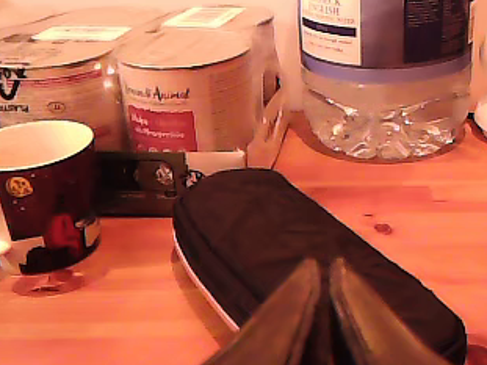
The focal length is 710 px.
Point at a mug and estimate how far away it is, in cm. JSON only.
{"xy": [32, 171], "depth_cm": 44.6}
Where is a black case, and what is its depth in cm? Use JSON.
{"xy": [248, 226], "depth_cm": 44.7}
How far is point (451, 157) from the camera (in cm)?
67.1
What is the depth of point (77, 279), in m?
0.48
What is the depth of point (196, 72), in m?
0.50
